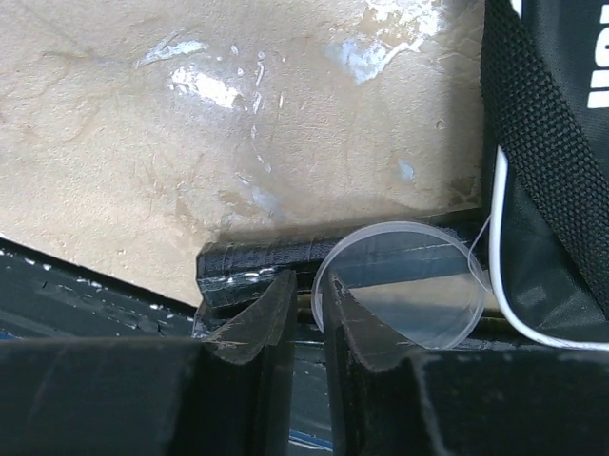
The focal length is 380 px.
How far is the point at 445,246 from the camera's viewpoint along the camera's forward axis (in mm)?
141

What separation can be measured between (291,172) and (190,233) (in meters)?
0.058

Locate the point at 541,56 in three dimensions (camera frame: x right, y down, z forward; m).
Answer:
(0.060, -0.046, 0.096)

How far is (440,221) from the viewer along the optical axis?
0.480 feet

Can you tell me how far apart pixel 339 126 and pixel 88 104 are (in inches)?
4.05

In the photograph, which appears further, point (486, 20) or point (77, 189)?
point (77, 189)

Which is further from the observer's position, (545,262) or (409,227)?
(409,227)

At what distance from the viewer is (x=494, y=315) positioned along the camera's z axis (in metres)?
0.175

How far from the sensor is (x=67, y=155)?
16.3 cm

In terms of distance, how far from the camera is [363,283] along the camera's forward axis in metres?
0.153

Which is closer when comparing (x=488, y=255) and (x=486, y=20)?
(x=486, y=20)

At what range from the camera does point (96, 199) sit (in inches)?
6.77

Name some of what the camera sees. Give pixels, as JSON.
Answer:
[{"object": "clear round lid", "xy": [409, 285]}]

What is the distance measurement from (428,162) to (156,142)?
0.371 feet

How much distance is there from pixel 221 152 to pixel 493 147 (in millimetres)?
103

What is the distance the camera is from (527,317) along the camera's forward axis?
0.425ft

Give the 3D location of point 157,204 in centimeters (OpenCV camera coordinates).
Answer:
(-7.1, -1.3, 17.1)

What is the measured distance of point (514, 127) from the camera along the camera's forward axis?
10.6 cm
